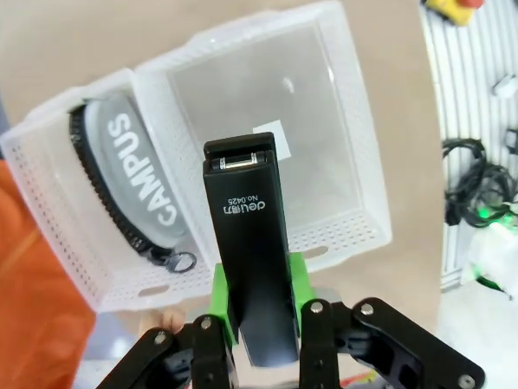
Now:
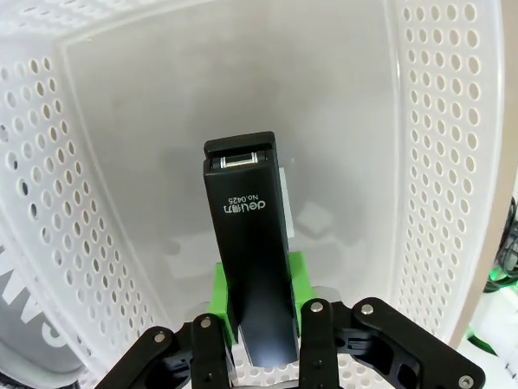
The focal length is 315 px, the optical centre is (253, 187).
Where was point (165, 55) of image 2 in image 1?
[219, 73]
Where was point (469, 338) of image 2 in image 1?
[477, 278]
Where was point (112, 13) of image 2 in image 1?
[194, 57]
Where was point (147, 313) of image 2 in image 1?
hidden
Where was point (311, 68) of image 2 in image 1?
[285, 72]
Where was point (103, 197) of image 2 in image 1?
[194, 141]
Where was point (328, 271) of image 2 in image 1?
[315, 177]
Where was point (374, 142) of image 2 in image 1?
[324, 102]
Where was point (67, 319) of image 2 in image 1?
[183, 187]
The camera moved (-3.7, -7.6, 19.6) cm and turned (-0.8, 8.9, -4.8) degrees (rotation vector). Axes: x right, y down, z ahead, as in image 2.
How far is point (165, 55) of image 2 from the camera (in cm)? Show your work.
Same point in image 1: (219, 73)
Lens distortion: too large to triangulate
Depth by eye ≈ 14.7 cm
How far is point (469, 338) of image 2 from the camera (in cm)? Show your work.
Same point in image 1: (477, 278)
Lens distortion: too large to triangulate
Depth by eye ≈ 52.6 cm
